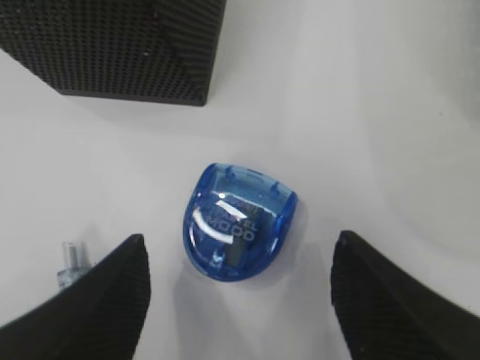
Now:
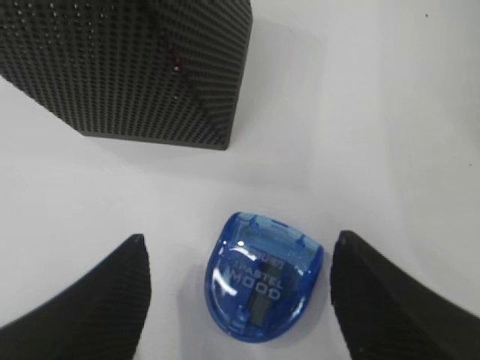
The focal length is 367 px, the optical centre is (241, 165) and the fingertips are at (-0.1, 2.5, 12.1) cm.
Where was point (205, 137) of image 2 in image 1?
[183, 94]
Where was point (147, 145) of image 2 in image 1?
[125, 102]
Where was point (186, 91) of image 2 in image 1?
[164, 48]
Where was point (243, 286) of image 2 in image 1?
[219, 229]
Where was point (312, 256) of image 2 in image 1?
[285, 201]
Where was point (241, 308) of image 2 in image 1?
[217, 251]
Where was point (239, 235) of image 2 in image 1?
[217, 185]
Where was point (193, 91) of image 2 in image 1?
[171, 47]
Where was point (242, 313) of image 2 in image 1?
[219, 255]
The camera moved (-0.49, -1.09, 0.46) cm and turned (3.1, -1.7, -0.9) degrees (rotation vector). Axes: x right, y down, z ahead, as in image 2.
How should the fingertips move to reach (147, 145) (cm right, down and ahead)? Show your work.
Match in image 1: (125, 102)
Lens distortion: small
With the camera's turn undone = (125, 102) rotated by (-3.1, 1.7, 0.9) degrees = (139, 121)
Parallax in y = 121 − 145 = -24 px
Pixels from centre = 121 − 165 = -44 px
Depth = (focal length × move down − pixels from centre × move ahead) ÷ parallax = (367 × (-1.09) − (-44) × 0.46) ÷ (-24) = (-400.03 − (-20.24)) ÷ (-24) = -379.79 ÷ (-24) = 15.8 cm
Right of the camera = (x − centre x) × depth ÷ focal length = (147 − 241) × 15.8 ÷ 367 = -4.0 cm
Down from the camera = (y − centre y) × depth ÷ focal length = (145 − 165) × 15.8 ÷ 367 = -0.9 cm
Offset = (right, down, depth) − fingertips = (-4.0, -0.9, 15.8) − (-0.1, 2.5, 12.1) = (-3.9, -3.4, 3.7) cm
Is that point where the fingertips would close? no
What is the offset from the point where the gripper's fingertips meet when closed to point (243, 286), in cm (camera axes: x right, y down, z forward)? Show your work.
Match in image 1: (219, 229)
Lens distortion: small
With the camera's turn undone = (219, 229) rotated by (-3.1, 1.7, 0.9) degrees = (229, 249)
Parallax in y = 249 − 286 = -37 px
Pixels from centre = 249 − 165 = 84 px
Depth = (focal length × move down − pixels from centre × move ahead) ÷ parallax = (367 × (-1.09) − 84 × 0.46) ÷ (-37) = (-400.03 − 38.64) ÷ (-37) = -438.67 ÷ (-37) = 11.9 cm
Right of the camera = (x − centre x) × depth ÷ focal length = (243 − 241) × 11.9 ÷ 367 = 0.1 cm
Down from the camera = (y − centre y) × depth ÷ focal length = (286 − 165) × 11.9 ÷ 367 = 3.9 cm
Offset = (right, down, depth) − fingertips = (0.1, 3.9, 11.9) − (-0.1, 2.5, 12.1) = (0.2, 1.4, -0.2) cm
Is that point where the fingertips would close? maybe
